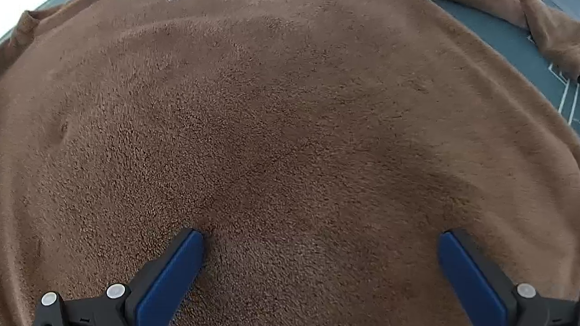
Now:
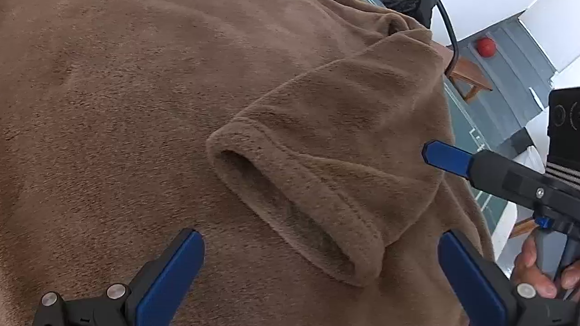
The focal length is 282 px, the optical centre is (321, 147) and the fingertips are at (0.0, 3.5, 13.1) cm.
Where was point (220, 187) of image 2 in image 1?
[206, 185]
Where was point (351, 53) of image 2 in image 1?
out of view
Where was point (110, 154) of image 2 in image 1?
[100, 187]
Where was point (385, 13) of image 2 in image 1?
out of view
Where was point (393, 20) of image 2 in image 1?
out of view
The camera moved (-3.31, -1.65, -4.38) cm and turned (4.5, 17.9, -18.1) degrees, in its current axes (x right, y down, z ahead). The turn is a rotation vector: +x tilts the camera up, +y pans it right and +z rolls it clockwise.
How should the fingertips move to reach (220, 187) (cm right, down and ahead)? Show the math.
Match in image 1: (206, 185)
Lens distortion: small
Corrected for the turn = (206, 185) rotated by (-4.5, -17.9, 18.1) degrees = (71, 156)
Parallax in x = 71 - 220 = -149 px
Pixels from centre = 71 - 321 = -250 px
Depth = (focal length * move right - pixels from centre * move ahead) / parallax = (282 * (-3.31) - (-250) * (-4.38)) / (-149) = (-933.42 - 1095) / (-149) = -2028.42 / (-149) = 13.6 cm
Right of the camera: about -5.1 cm
Down from the camera: about 2.0 cm
Offset = (right, down, depth) - fingertips = (-5.1, 2.0, 13.6) - (0.0, 3.5, 13.1) = (-5.1, -1.5, 0.5) cm
Is that point where the fingertips would close? no
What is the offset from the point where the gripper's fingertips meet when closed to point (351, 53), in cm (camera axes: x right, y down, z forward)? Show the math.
Match in image 1: out of view, so can't triangulate
Depth by eye: about 25.0 cm
Right of the camera: about 2.7 cm
Down from the camera: about -8.7 cm
Offset = (right, down, depth) - fingertips = (2.7, -8.7, 25.0) - (0.0, 3.5, 13.1) = (2.7, -12.2, 11.9) cm
Is that point where the fingertips would close? no
